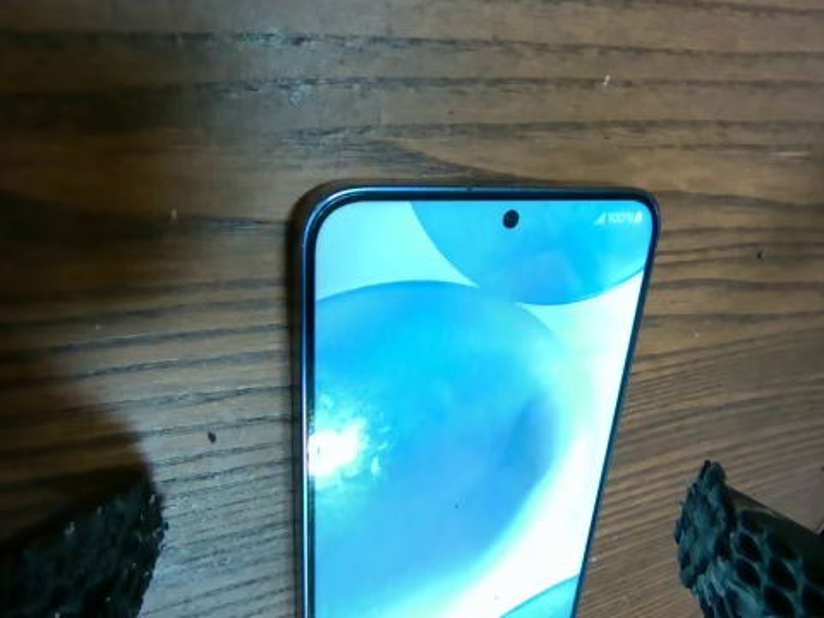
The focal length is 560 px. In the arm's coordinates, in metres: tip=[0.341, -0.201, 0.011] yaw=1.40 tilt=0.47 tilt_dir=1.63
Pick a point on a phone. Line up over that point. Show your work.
Phone: pixel (469, 412)
Spot straight below the gripper: (388, 461)
Gap right in the picture ≈ 0.017 m
Gap up in the picture ≈ 0.007 m
Picture right, in the arm's axes = (cos(yaw), sin(yaw)) = (cos(1.40), sin(1.40)) = (0.170, 0.985)
Picture up, in the arm's axes = (-sin(yaw), cos(yaw)) = (-0.985, 0.170)
Move = gap right * picture right + gap up * picture up = 0.017 * (0.170, 0.985) + 0.007 * (-0.985, 0.170) = (-0.004, 0.018) m
Target = tip + move = (0.341, -0.201) + (-0.004, 0.018) = (0.337, -0.183) m
Length of the move = sqrt((-0.004)^2 + 0.018^2) = 0.018 m
Lined up before moving (within 0.02 m)? 0.018 < 0.02, so yes
